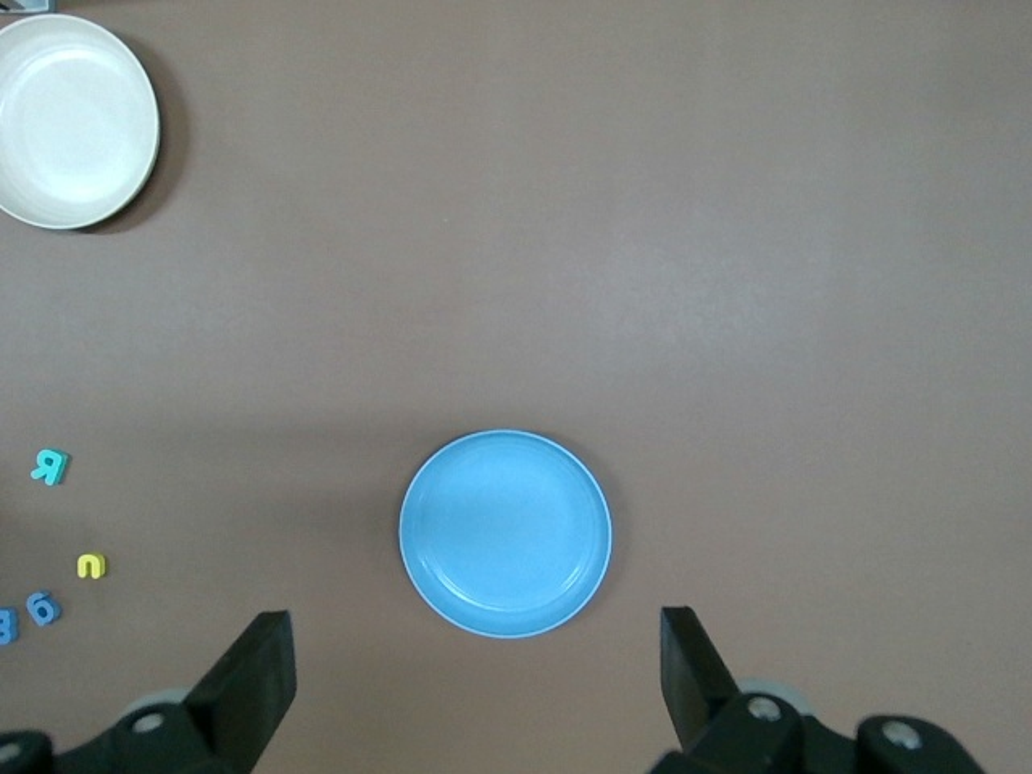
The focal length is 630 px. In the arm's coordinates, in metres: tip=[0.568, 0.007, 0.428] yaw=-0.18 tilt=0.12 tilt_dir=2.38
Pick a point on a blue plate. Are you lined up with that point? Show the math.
Blue plate: pixel (507, 531)
Going straight down, the gripper lands at: (549, 429)
Offset right in the picture ≈ -0.040 m
Offset up in the picture ≈ -0.097 m
Picture right, in the arm's axes = (cos(yaw), sin(yaw)) = (cos(-0.18), sin(-0.18)) = (0.984, -0.179)
Picture up, in the arm's axes = (-sin(yaw), cos(yaw)) = (0.179, 0.984)
Move = offset right × picture right + offset up × picture up = -0.040 × (0.984, -0.179) + (-0.097) × (0.179, 0.984) = (-0.057, -0.088) m
Target = tip + move = (0.568, 0.007) + (-0.057, -0.088) = (0.511, -0.081) m
Length of the move = √((-0.057)² + (-0.088)²) = 0.105 m
Lined up (within 0.02 m)? 0.105 ≥ 0.02, so no
